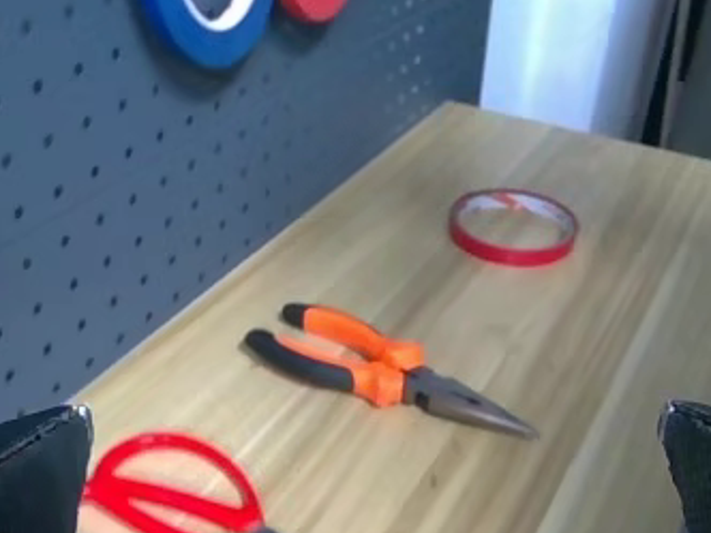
Work out how far the surface at x=170, y=463 is from the camera's viewpoint.
Answer:
38.6 cm
Quick sanity check: the surface at x=643, y=247 more than 130 cm out from the camera?
Answer:
no
How far is the surface at x=264, y=519 from where the picture was taken?
Answer:
36.1 cm
Camera distance of the surface at x=538, y=266?
Answer:
54.6 cm
Camera-to-surface at x=193, y=223 range?
Answer:
47.3 cm
Let me know whether the surface at x=210, y=208 is farther from the camera than 100 cm.
Answer:
no
How far is the surface at x=253, y=270 from where the picture was taken?
Answer:
52.5 cm
what is distance between the surface at x=210, y=208 and the surface at x=170, y=463
Answer:
15.9 cm
